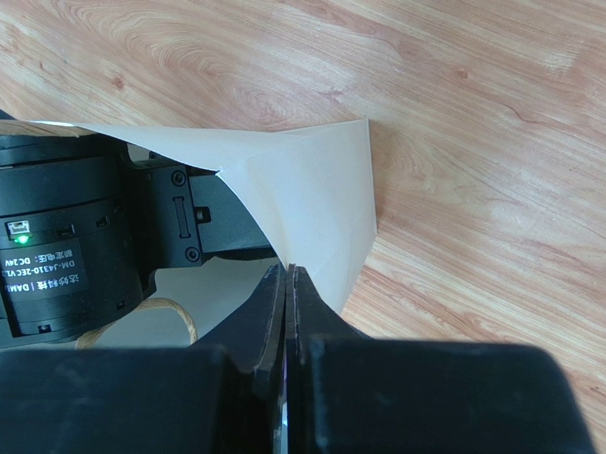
Prompt: What depth would a depth sensor at the camera report for the point at <26, 94> in inches? Answer in JSON.
Response: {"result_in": 20.9}

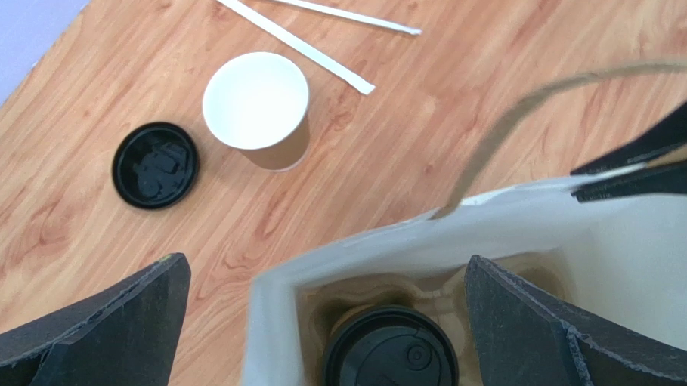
Prompt: What depth would a depth sensor at the camera report for the point at <285, 28> in inches? Answer in JSON.
Response: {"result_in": 20.9}

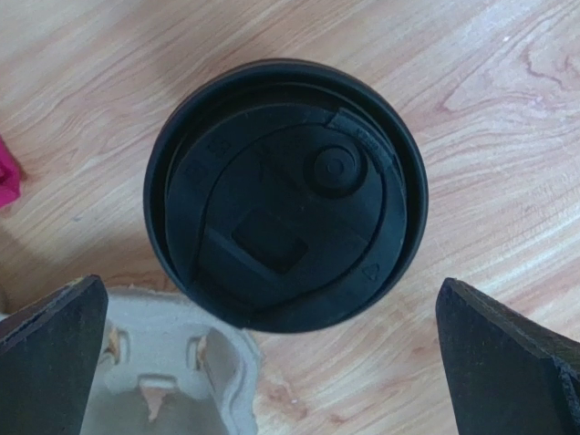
Prompt: What depth would a depth sensor at the camera report for the point at <267, 226> in inches? Answer in JSON.
Response: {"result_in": 6.9}

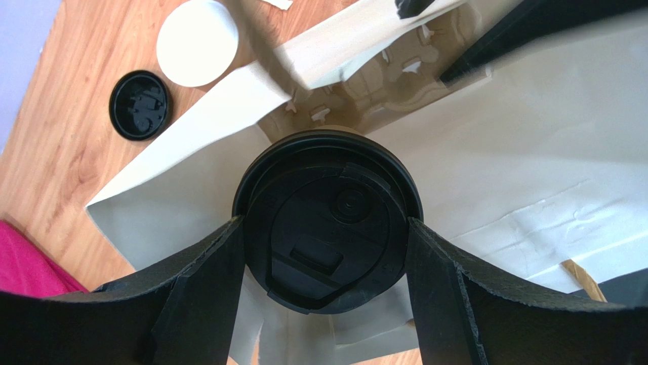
Prompt: What depth would a depth sensor at the camera report for the point at <259, 221> in inches? Answer in JSON.
Response: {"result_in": 5.5}

